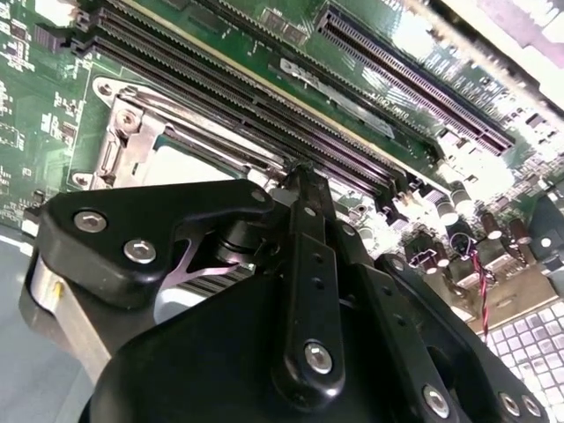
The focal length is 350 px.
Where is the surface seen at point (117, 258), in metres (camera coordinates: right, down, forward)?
(-0.033, 0.010, 0.070)

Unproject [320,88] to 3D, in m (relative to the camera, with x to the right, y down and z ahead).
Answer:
(0.013, -0.040, 0.117)

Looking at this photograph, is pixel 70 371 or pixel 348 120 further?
pixel 70 371

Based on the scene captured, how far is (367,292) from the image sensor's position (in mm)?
92

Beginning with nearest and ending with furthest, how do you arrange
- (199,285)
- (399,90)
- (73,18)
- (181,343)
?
1. (181,343)
2. (73,18)
3. (399,90)
4. (199,285)

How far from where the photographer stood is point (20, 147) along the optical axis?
0.535 feet

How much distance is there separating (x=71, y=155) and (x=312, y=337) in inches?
5.96

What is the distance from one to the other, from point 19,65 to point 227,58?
0.319 ft

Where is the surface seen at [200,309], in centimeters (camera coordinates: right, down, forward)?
(-1.7, 2.1, 7.2)

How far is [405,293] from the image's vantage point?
11.0 cm

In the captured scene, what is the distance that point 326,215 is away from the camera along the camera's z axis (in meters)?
0.134

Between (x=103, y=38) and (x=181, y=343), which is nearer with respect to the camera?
(x=181, y=343)

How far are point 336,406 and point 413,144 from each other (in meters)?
0.104

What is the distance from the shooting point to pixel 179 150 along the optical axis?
15.0cm

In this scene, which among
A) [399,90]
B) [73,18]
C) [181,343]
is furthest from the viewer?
[399,90]

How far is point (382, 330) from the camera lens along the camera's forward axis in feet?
0.262

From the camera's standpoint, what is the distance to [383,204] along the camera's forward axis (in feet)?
0.518

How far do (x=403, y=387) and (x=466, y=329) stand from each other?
0.151 ft

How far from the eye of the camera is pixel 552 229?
0.161 metres

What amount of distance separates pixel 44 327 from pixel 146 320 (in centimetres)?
3.0

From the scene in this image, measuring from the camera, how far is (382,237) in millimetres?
191

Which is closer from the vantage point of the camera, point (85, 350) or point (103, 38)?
point (85, 350)

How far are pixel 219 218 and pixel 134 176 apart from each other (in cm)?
8.0
